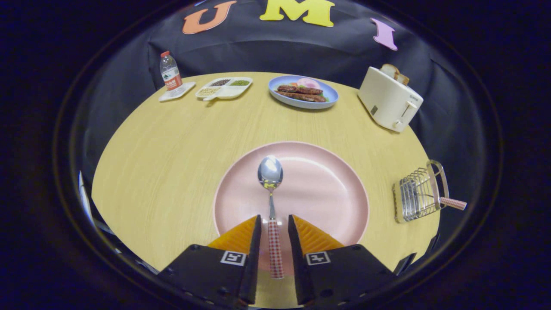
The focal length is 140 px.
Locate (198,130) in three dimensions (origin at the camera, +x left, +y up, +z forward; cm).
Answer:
(17.1, 6.7, 25.1)

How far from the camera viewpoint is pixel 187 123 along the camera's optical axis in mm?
263

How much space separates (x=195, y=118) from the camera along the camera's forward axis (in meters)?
0.27

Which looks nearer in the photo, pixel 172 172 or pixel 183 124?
pixel 172 172

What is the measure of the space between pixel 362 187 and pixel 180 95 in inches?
21.64

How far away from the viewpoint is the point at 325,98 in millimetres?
297

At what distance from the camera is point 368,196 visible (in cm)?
18.5

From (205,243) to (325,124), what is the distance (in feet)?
1.11

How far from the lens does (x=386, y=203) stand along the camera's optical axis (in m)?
0.17

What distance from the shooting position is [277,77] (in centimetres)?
36.3

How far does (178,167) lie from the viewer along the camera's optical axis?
19.4 cm

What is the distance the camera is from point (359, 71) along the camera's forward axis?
1.532 feet

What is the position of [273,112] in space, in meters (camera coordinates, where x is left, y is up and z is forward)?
(0.012, 0.120, 0.302)

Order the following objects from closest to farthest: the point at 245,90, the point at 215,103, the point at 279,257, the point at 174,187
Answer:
the point at 279,257 < the point at 174,187 < the point at 215,103 < the point at 245,90

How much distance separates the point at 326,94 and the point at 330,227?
0.40m

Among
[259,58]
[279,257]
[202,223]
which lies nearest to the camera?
[279,257]

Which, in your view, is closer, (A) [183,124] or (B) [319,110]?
(A) [183,124]

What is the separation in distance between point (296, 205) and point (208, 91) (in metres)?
0.40

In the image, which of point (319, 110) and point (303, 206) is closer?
point (303, 206)

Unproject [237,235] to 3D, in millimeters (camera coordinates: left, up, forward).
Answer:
(36, -77, 98)

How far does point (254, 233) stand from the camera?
0.11 meters

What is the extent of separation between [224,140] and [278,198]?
15.4cm

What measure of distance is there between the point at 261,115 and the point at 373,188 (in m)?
0.28
